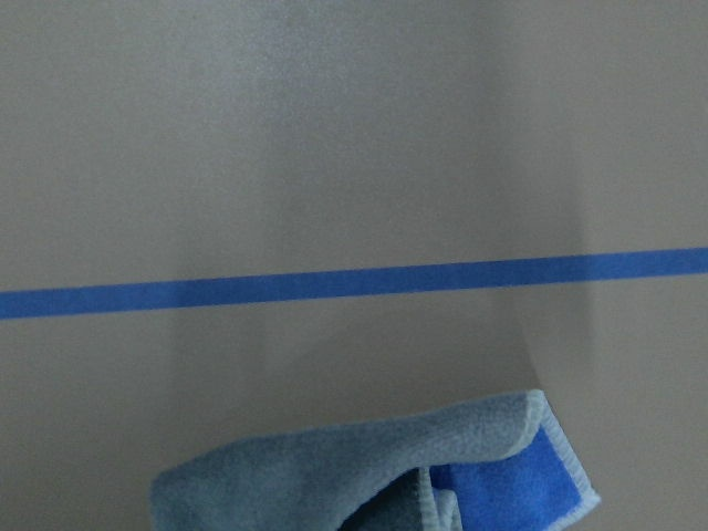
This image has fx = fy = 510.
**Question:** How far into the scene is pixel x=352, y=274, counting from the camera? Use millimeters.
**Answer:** Its depth is about 204 mm.

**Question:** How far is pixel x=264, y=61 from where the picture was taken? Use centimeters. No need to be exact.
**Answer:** Roughly 20 cm.

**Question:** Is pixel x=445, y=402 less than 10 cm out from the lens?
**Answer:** No

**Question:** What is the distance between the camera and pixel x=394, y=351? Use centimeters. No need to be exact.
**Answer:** 21 cm from the camera.

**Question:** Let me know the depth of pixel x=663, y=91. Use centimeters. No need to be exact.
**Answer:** Its depth is about 21 cm.

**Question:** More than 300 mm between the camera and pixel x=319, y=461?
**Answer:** No

